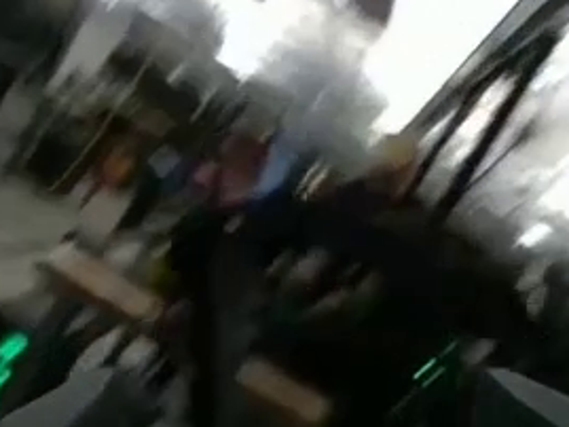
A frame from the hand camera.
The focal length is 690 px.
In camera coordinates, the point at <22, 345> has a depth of 2.08 m.
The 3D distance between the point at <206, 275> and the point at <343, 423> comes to 1.35 m.
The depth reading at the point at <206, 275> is 0.57 m.
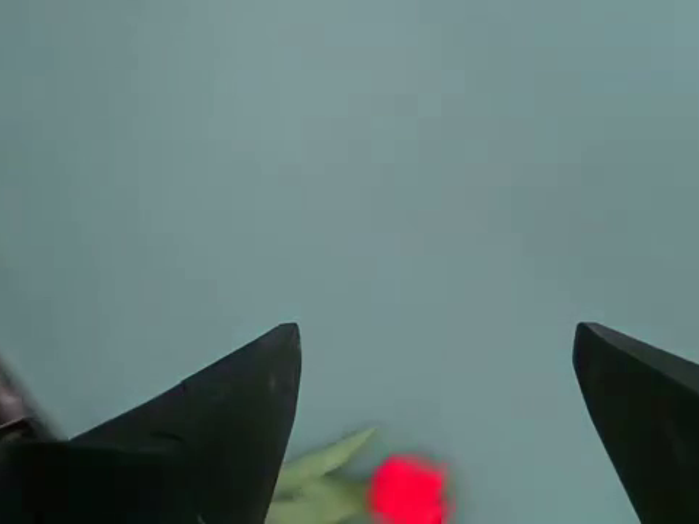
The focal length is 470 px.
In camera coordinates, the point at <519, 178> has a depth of 0.23 m.
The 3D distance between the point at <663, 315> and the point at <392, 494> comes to 0.18 m.
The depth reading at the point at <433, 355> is 0.26 m.
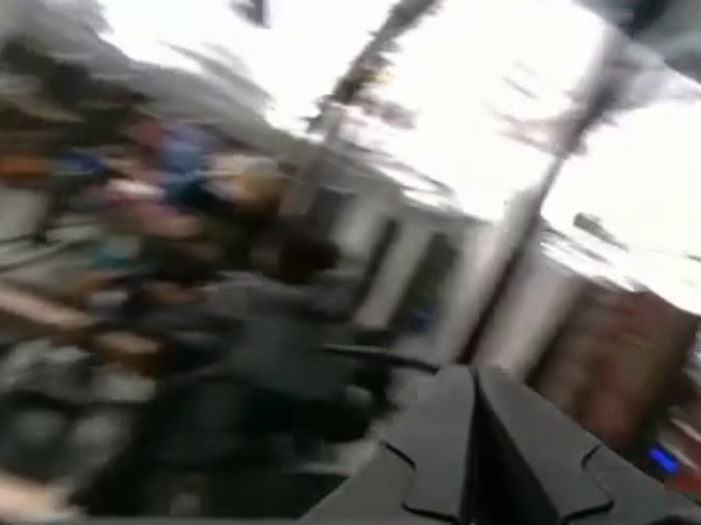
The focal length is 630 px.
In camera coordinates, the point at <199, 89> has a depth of 4.61 m.
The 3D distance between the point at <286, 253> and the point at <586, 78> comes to 2.64 m.
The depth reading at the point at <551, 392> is 3.38 m.
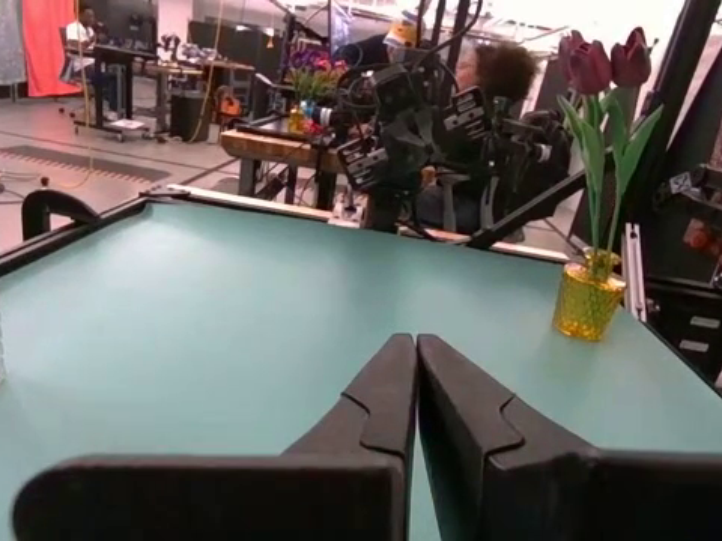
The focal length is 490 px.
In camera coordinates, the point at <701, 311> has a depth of 0.77 m.
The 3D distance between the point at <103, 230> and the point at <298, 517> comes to 0.70 m.
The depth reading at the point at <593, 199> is 0.52 m.
